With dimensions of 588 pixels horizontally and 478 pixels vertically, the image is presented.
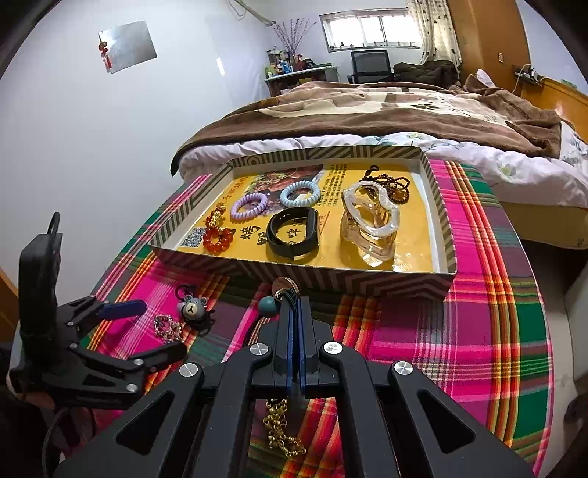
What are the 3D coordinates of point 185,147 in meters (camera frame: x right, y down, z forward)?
(-0.432, -0.402, 0.785)

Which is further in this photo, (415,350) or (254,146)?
(254,146)

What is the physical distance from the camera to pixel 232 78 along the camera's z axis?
167.3 centimetres

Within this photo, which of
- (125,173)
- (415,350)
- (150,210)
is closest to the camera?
(415,350)

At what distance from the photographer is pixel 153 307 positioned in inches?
8.54

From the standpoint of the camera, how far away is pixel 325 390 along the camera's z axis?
66 millimetres

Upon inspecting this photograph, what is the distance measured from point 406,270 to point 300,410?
0.455 feet

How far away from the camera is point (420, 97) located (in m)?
0.91

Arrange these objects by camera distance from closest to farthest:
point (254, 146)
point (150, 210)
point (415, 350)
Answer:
point (415, 350)
point (254, 146)
point (150, 210)

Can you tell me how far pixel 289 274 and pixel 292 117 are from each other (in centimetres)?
84.0

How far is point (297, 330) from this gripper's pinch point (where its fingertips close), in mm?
30

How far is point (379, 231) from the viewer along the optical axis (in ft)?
0.54

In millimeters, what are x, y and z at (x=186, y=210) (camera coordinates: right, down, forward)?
(-157, -54, 308)

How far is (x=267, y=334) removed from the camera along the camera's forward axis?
0.09 m

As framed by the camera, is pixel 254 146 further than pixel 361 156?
Yes

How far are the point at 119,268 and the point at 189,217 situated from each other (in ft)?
0.51

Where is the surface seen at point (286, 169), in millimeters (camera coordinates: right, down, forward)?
(-10, -131, 369)

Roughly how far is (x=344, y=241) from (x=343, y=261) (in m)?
0.03

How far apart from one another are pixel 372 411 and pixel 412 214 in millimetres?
221

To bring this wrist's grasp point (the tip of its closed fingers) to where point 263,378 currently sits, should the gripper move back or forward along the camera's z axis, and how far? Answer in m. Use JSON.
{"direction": "back", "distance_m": 0.061}

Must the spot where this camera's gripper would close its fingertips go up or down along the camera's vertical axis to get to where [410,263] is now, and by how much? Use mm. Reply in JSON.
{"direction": "up", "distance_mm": 22}

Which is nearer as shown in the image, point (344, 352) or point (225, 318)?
point (344, 352)

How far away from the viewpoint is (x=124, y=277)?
0.27 m

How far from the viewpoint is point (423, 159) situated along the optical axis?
24.8 cm

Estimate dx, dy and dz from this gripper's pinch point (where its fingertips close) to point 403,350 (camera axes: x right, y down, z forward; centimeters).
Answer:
(7.6, 3.5, 0.2)

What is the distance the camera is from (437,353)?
120mm

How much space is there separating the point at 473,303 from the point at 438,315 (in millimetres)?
36
